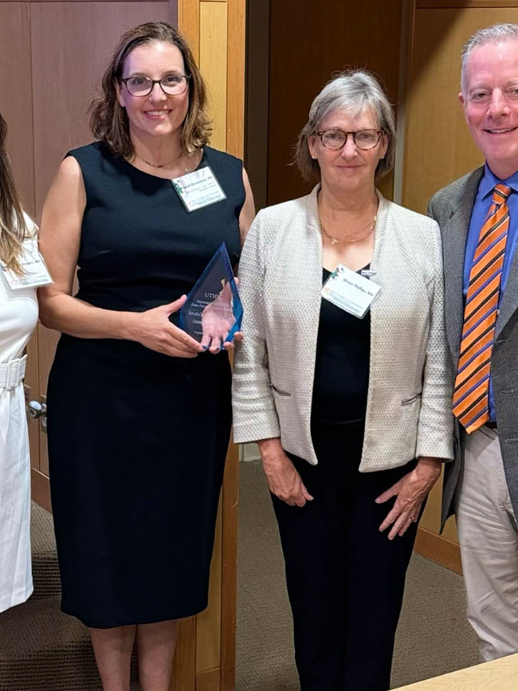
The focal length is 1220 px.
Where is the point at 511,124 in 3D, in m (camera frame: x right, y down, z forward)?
(0.51, -0.45, 2.47)

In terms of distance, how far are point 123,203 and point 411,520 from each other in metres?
0.98

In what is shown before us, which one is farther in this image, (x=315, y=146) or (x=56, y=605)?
(x=56, y=605)

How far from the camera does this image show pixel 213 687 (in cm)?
357

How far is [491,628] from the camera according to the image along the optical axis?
9.19ft

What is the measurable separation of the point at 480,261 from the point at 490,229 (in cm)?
7

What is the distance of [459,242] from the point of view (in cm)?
265

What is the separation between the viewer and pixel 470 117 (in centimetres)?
252

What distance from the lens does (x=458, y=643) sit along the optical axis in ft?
13.0

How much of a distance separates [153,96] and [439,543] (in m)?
2.47

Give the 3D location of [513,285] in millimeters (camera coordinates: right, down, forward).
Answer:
(520, -122, 2487)

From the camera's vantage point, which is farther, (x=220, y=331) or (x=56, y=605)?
(x=56, y=605)

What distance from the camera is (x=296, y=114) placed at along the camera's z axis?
18.3ft

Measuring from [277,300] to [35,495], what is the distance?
1794 millimetres

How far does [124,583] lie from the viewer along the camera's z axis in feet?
9.80

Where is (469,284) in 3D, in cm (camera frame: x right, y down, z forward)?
(45, -13, 262)

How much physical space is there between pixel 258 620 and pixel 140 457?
140 centimetres

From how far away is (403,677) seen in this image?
12.2 feet

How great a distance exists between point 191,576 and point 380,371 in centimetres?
80

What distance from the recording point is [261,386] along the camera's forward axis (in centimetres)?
276

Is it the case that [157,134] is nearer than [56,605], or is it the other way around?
[157,134]
